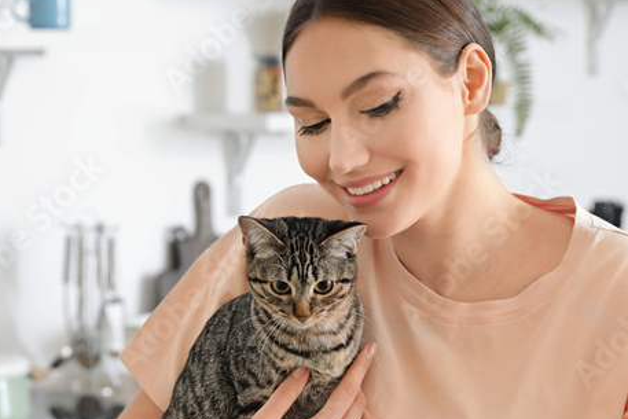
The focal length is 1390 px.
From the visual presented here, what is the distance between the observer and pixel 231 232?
157 cm

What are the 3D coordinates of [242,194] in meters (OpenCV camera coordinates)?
(-0.17, -0.04, 3.32)

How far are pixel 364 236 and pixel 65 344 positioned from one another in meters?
1.68

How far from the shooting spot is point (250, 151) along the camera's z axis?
3.31 meters

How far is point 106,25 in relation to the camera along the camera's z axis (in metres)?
3.09

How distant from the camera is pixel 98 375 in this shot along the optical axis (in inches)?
113

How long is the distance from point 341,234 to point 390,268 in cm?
20

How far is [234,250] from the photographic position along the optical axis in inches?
60.9

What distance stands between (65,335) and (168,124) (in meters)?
0.54

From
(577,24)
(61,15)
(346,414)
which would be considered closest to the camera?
(346,414)

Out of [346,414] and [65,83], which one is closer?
[346,414]

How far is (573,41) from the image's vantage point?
395 centimetres

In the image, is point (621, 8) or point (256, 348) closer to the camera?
point (256, 348)

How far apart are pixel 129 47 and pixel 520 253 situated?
1794mm

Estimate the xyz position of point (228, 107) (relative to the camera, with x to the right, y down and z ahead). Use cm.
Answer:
(-20, -24, 326)

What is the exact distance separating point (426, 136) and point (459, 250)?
0.59ft

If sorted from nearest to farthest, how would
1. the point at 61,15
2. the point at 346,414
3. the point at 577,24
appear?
the point at 346,414
the point at 61,15
the point at 577,24

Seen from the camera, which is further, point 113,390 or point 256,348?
point 113,390

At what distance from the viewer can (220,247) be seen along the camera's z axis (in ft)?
5.10

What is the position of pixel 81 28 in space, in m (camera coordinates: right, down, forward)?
(-0.50, -0.39, 3.04)

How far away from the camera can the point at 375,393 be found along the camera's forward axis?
142 cm

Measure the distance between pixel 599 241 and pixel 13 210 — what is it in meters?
1.78

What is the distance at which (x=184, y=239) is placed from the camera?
319 cm
